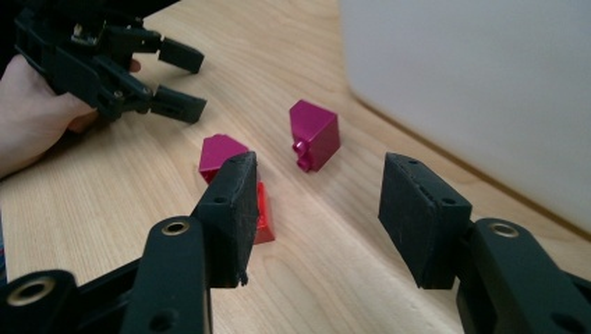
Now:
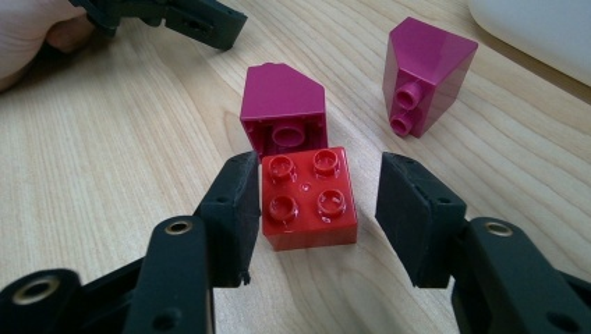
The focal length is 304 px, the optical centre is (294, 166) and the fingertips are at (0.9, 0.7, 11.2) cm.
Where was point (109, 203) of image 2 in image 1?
[117, 234]
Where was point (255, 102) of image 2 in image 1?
[209, 159]
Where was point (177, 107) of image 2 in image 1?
[161, 165]
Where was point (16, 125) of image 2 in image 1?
[44, 188]
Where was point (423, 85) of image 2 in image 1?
[305, 141]
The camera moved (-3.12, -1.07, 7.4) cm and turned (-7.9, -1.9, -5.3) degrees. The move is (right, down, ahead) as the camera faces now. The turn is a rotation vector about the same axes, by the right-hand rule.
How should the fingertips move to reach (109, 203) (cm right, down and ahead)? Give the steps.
Same point in image 1: (117, 234)
Lens distortion: small
With the camera's turn undone = (117, 234) rotated by (7.9, 1.9, 5.3) degrees = (130, 175)
Parallax in y = 175 - 203 = -28 px
Pixels from centre = 175 - 166 = 9 px
Depth = (focal length * move down - pixels from centre * move ahead) / parallax = (304 * (-1.07) - 9 * 7.4) / (-28) = (-325.28 - 66.6) / (-28) = -391.88 / (-28) = 14.0 cm
Right of the camera = (x - centre x) * depth / focal length = (109 - 294) * 14.0 / 304 = -8.5 cm
Down from the camera = (y - centre y) * depth / focal length = (203 - 166) * 14.0 / 304 = 1.7 cm
From the fingertips = (right, down, depth) - fingertips = (-8.5, 1.7, 14.0) - (0.9, 0.7, 11.2) = (-9.4, 1.0, 2.8) cm
Is that point where the fingertips would close? no
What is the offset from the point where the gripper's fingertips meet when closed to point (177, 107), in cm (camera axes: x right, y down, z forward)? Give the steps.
Same point in image 1: (161, 165)
Lens distortion: small
With the camera's turn undone = (161, 165) rotated by (7.9, 1.9, 5.3) degrees = (174, 111)
Parallax in y = 111 - 107 = 4 px, too small to triangulate
Estimated depth ~ 16.6 cm
Right of the camera = (x - centre x) * depth / focal length = (177 - 294) * 16.6 / 304 = -6.4 cm
Down from the camera = (y - centre y) * depth / focal length = (107 - 166) * 16.6 / 304 = -3.2 cm
From the fingertips = (right, down, depth) - fingertips = (-6.4, -3.2, 16.6) - (0.9, 0.7, 11.2) = (-7.3, -3.9, 5.4) cm
Is that point where the fingertips would close? no
